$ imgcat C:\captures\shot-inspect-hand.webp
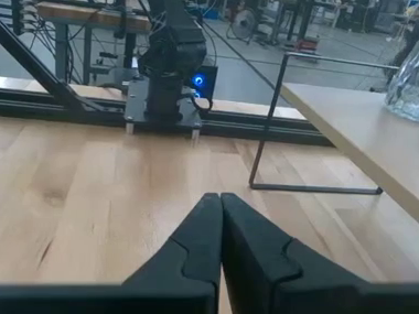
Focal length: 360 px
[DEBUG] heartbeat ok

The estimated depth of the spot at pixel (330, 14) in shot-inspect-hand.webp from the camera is 3.803m.
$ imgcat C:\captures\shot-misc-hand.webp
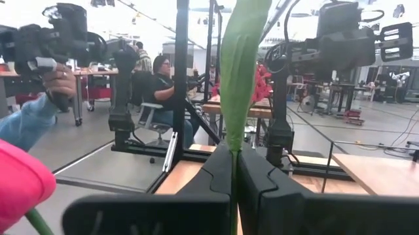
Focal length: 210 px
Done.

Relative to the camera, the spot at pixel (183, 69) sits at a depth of 0.738m.
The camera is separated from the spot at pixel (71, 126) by 3.566m.
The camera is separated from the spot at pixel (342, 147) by 3.326m.
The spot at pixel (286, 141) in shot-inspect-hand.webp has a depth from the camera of 0.640m.
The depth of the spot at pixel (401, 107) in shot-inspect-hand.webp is 0.372m.
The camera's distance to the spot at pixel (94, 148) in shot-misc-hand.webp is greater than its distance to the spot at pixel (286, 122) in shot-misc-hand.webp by 1.971m.
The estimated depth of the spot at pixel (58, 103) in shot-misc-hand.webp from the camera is 0.513m.
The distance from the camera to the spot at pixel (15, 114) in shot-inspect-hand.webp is 0.538m.
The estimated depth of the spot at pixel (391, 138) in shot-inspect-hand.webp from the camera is 0.314m.
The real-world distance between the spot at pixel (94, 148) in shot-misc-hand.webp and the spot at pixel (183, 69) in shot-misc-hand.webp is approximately 2.489m.
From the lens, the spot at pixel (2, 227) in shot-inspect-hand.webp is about 0.333m away.
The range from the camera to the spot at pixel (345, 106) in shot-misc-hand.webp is 4.669m.
